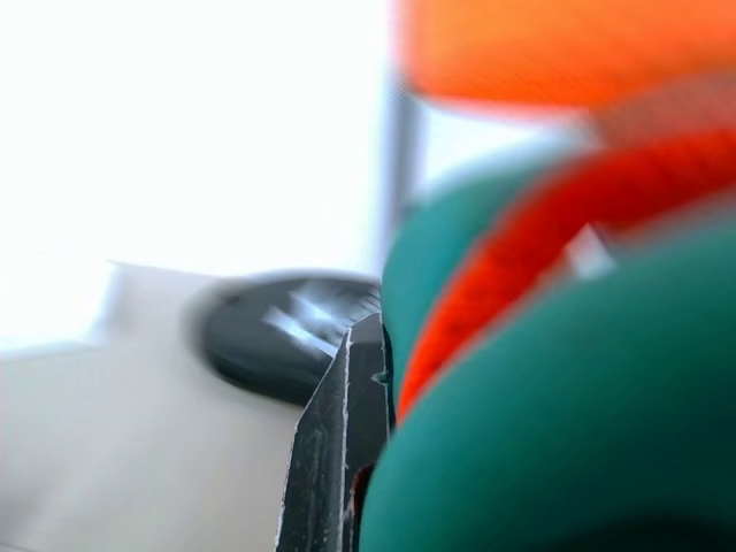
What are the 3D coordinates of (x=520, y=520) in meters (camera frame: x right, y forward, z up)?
(0.022, 0.062, -0.034)

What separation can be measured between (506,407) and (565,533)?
2.4 centimetres

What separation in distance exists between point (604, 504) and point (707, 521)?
0.01m

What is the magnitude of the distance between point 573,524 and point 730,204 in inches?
2.49

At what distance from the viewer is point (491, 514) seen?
0.06 m

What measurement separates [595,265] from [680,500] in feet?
0.13

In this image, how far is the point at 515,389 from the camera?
0.06 metres

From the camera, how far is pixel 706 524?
0.06 m

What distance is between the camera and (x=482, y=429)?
61 mm

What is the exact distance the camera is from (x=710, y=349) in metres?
0.06

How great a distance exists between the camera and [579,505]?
0.06m

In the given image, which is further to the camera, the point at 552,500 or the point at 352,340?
the point at 352,340

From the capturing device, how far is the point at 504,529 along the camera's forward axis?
0.203 ft

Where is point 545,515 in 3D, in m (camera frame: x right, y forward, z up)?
(0.026, 0.063, -0.034)

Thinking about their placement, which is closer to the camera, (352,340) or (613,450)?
(613,450)

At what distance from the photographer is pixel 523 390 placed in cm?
6.2

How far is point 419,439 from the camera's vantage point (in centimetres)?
6.7

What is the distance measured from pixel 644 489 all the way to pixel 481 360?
28mm

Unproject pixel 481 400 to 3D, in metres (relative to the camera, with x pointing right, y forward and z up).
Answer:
(0.017, 0.063, -0.017)

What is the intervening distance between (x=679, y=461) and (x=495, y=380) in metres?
0.03
